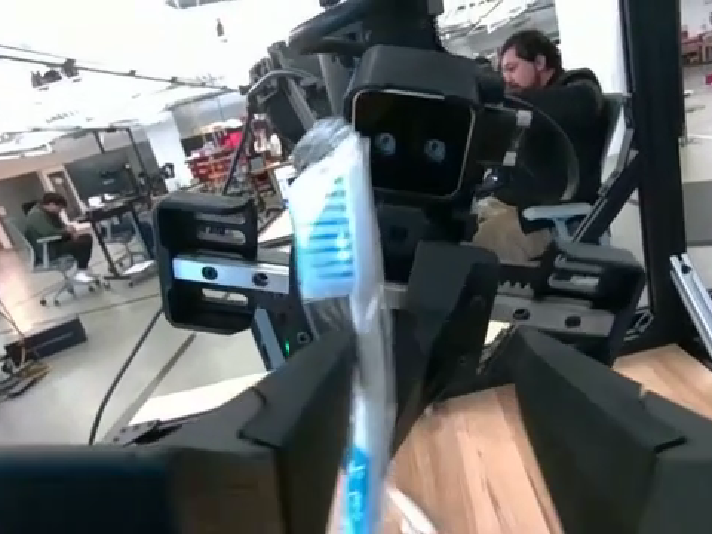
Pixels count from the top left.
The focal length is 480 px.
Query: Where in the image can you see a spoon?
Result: No spoon in this image.
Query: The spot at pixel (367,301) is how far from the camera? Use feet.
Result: Approximately 0.3 ft.
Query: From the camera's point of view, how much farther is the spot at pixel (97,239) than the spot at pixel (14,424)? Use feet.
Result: Approximately 6.2 ft.
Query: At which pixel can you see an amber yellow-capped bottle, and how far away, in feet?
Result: No amber yellow-capped bottle visible.
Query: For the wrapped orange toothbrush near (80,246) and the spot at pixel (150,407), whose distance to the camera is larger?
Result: Not found.
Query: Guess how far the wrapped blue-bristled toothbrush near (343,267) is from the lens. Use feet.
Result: Approximately 0.3 ft.
